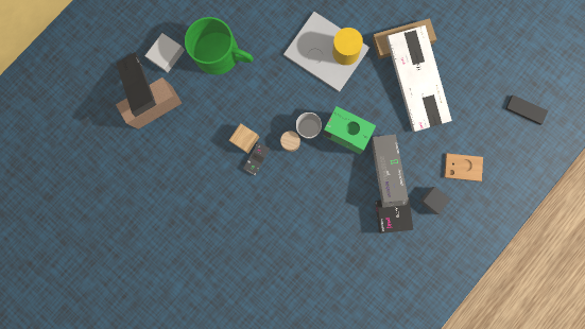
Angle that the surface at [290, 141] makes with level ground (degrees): 1 deg
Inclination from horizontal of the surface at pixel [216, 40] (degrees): 0 deg
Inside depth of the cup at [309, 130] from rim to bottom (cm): 4 cm
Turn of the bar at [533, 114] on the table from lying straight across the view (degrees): 26 deg
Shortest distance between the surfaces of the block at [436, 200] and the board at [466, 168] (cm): 3 cm
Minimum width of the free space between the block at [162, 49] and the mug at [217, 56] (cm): 2 cm
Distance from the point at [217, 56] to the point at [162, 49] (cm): 10 cm
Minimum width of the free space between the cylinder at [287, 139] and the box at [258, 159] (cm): 2 cm
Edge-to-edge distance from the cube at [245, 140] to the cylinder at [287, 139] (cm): 4 cm
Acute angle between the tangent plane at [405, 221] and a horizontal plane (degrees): 0 deg
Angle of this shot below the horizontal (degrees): 85 deg
